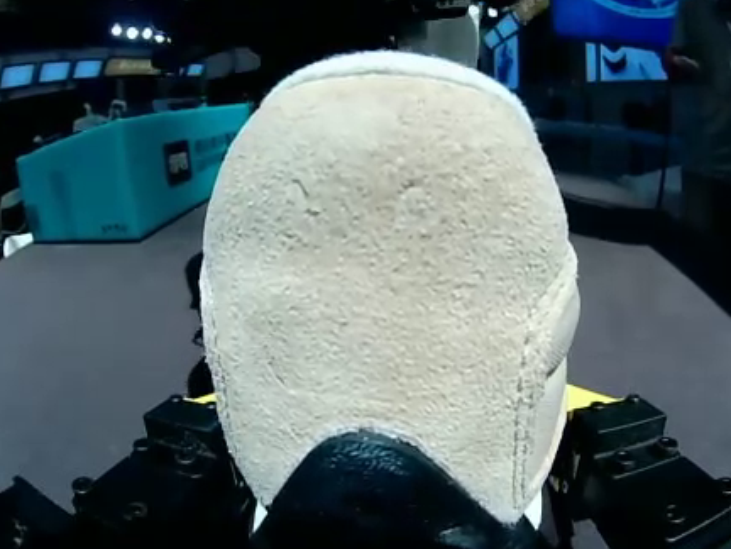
Query: Could you estimate how far the beige shoe at (386, 270) is from the camera? Report lengths in meters. Use a full sentence.
Result: The camera depth at the beige shoe at (386, 270) is 0.049 m.
Query: How far from the camera would you say the spot at pixel (158, 121) is? Report lengths in meters. Use a full sentence.
Result: The spot at pixel (158, 121) sits 0.360 m from the camera.
Query: The spot at pixel (577, 200) and the spot at pixel (175, 293): which of them is farther from the lens? Use a full sentence.
Result: Depth comparison of the spot at pixel (577, 200) and the spot at pixel (175, 293): the farther is the spot at pixel (577, 200).
Query: Distance from camera to the spot at pixel (610, 55): does it exceed 6 m?
Result: no
Query: Which object, the spot at pixel (200, 331) or the spot at pixel (615, 365), has more distance to the camera? Use a full sentence.
Result: Of the spot at pixel (200, 331) and the spot at pixel (615, 365), the one sitting further away is the spot at pixel (200, 331).
Query: How far is the beige shoe at (386, 270) located from the spot at pixel (200, 331)? Report lengths in meters. Use a full sentence.
Result: Taking depth into account, the beige shoe at (386, 270) and the spot at pixel (200, 331) are 0.191 m apart.
Query: Are the camera and the spot at pixel (425, 392) less than 0.06 m apart?
Result: yes
